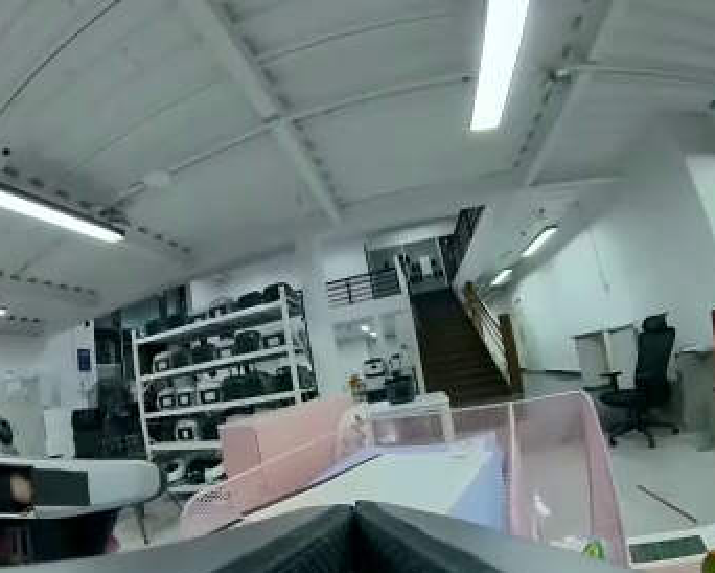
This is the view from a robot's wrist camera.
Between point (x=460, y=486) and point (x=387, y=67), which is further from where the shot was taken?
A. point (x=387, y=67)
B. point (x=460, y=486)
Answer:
A.
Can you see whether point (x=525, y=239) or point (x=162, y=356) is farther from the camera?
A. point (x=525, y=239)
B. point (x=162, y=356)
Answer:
A.
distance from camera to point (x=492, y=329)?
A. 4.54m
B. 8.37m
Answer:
A.
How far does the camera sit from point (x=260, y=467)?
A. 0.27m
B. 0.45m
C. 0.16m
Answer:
A.
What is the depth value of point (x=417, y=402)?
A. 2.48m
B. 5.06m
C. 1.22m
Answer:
A.
